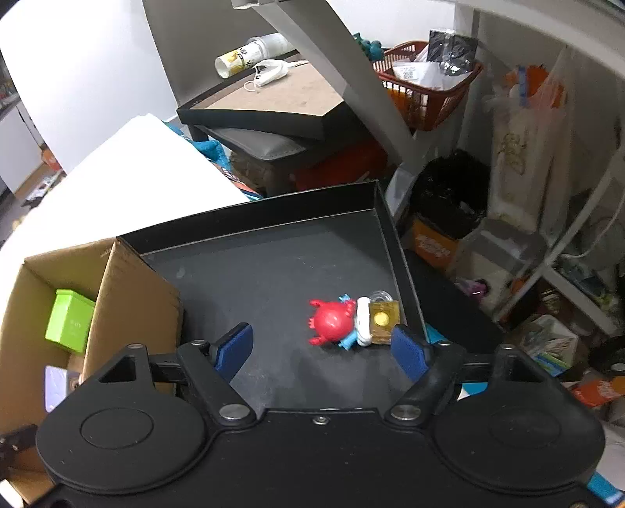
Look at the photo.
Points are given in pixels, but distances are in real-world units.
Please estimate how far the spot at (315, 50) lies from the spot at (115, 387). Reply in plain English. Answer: Estimated: 27.9 cm.
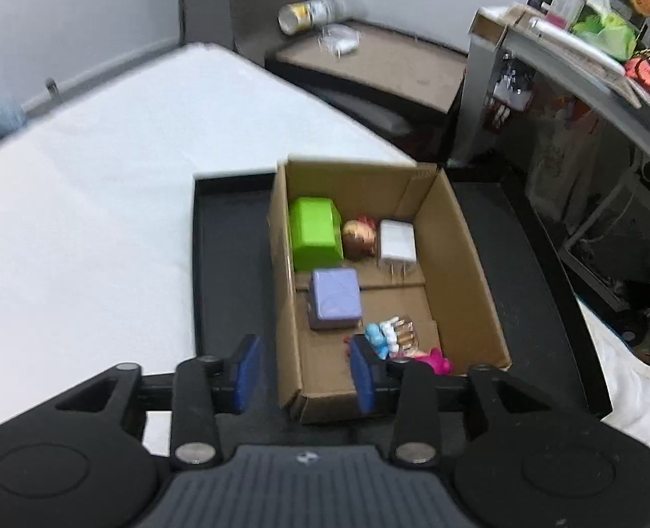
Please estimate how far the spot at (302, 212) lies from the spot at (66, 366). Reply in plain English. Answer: Estimated: 27.1 cm.
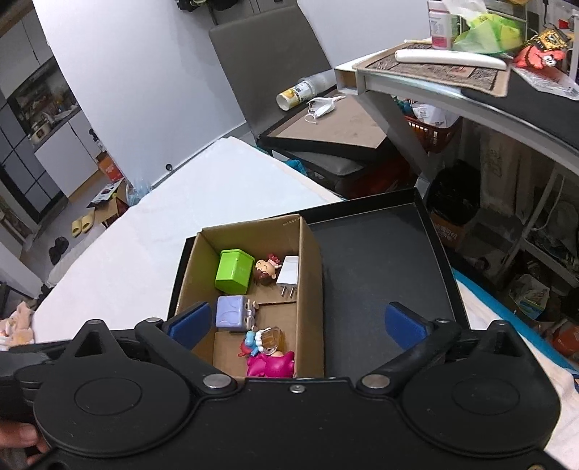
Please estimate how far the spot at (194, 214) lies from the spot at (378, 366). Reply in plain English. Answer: Estimated: 48.3 cm.
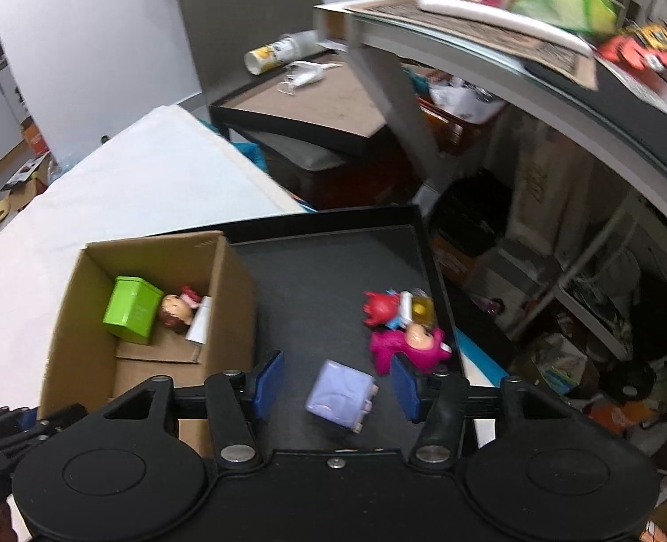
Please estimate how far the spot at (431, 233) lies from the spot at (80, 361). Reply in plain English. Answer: Estimated: 67.4 cm.
